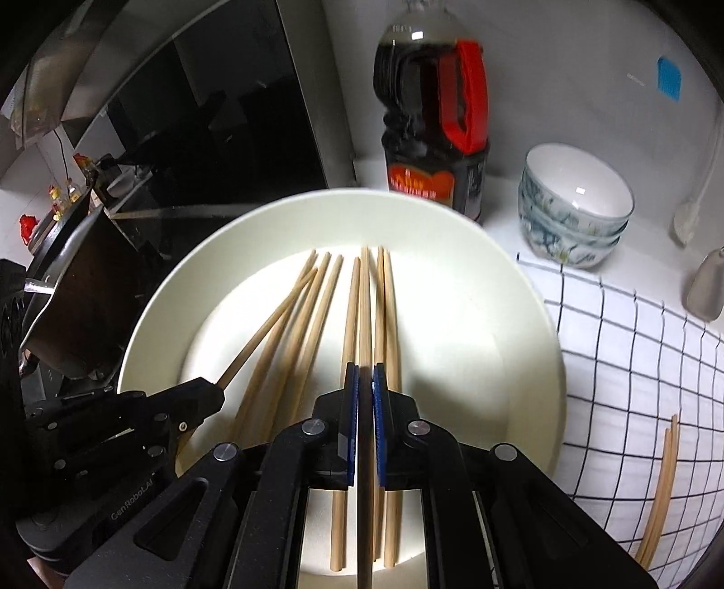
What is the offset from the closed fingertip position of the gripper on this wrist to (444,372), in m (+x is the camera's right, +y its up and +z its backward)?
(0.053, -0.006, -0.048)

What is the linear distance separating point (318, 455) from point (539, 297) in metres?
0.135

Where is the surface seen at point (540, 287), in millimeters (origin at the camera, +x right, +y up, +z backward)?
(157, 19, -211)

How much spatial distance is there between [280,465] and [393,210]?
0.628ft

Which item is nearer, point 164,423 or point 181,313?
point 164,423

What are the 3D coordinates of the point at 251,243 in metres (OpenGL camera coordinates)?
(-0.100, 0.058, -0.232)

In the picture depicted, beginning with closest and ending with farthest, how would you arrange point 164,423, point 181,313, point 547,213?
point 164,423 → point 547,213 → point 181,313

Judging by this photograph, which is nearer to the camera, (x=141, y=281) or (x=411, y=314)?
(x=411, y=314)

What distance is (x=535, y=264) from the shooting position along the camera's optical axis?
0.739ft

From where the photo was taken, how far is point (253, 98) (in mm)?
214

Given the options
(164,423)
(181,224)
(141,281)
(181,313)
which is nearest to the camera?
(164,423)

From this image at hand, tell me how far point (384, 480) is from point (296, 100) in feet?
0.968

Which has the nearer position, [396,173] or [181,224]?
[396,173]

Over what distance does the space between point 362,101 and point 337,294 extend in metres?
0.239

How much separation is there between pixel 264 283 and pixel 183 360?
0.105 m

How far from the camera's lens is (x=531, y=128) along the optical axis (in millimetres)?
212

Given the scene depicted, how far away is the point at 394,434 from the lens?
0.080 meters

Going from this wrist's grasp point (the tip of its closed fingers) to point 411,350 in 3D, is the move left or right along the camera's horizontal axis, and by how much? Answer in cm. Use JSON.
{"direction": "right", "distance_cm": 3.2}

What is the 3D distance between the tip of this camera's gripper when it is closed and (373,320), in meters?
0.082

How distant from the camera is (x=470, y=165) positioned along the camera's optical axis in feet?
0.651

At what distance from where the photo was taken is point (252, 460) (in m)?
0.069

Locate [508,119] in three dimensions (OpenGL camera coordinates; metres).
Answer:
(0.156, 0.203, -0.218)

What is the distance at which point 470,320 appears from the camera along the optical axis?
19.4 centimetres

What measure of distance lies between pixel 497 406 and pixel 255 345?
6.87 inches

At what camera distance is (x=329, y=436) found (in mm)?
77

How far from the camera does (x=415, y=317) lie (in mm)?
203

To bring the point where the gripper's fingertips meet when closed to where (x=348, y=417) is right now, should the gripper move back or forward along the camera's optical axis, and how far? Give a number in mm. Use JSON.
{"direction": "back", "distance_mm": 44}
